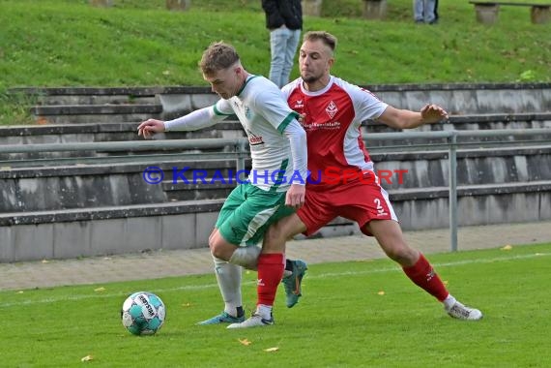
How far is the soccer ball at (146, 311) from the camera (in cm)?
1739.1
